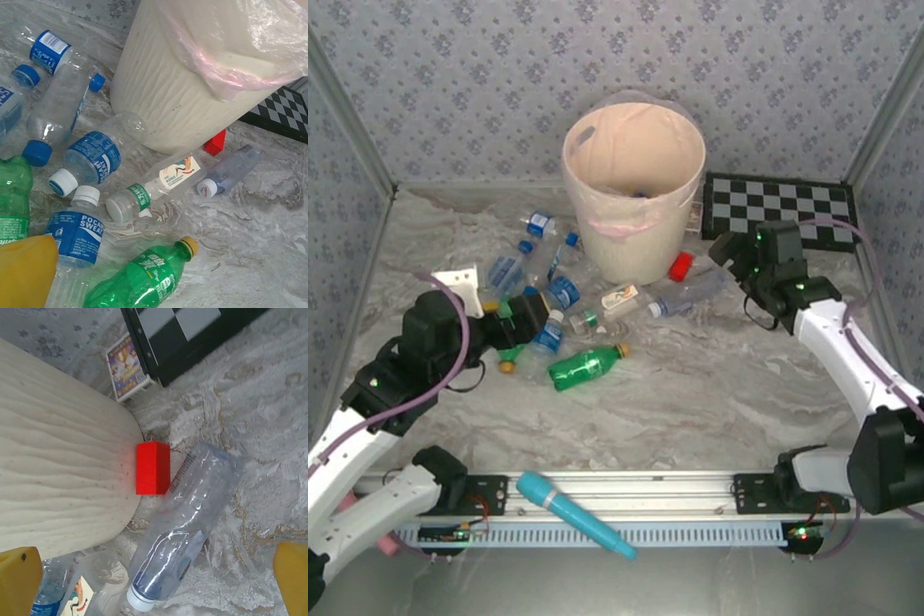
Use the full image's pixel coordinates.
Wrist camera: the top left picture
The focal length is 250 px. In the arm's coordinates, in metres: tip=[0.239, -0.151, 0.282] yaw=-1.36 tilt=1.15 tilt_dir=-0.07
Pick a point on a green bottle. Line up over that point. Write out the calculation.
Green bottle: pixel (140, 279)
Where the gripper would land: (64, 301)
Error right in the image ~ 0.071 m
Error up in the image ~ 0.024 m
Image right, in the arm's axes = (cos(yaw), sin(yaw)) = (cos(-1.36), sin(-1.36)) = (0.209, -0.978)
Image up, in the arm's axes = (-sin(yaw), cos(yaw)) = (0.978, 0.209)
Move = error right * image right + error up * image up = 0.071 * (0.209, -0.978) + 0.024 * (0.978, 0.209) = (0.038, -0.064) m
New position = tip + move = (0.239, -0.151) + (0.038, -0.064) = (0.277, -0.215) m
Distance to move = sqrt(0.038**2 + (-0.064)**2) = 0.074 m
Lined up before the move (within 0.02 m)? 0.074 >= 0.02, so no
